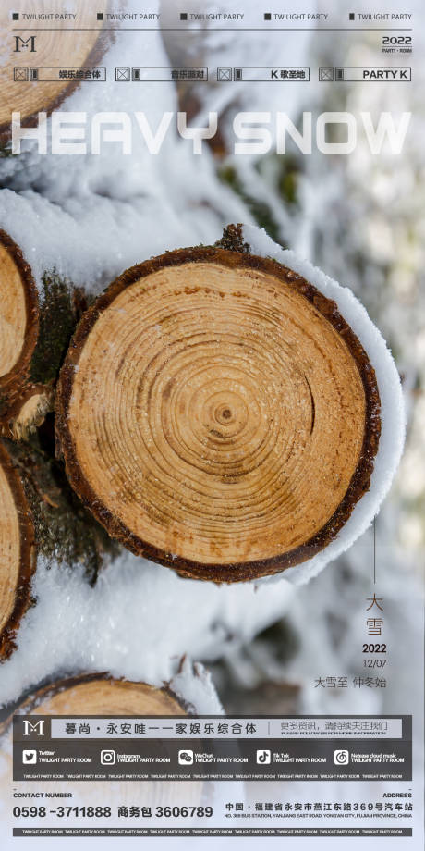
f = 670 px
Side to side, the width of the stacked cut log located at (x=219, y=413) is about 9.8 inches.
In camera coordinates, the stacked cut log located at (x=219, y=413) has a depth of 19.5 inches.
